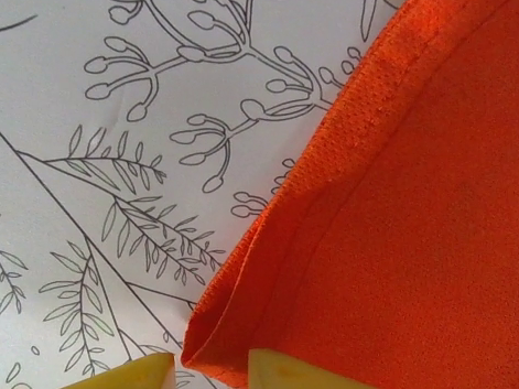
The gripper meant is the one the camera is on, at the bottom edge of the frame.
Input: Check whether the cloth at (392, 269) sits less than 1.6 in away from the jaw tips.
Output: No.
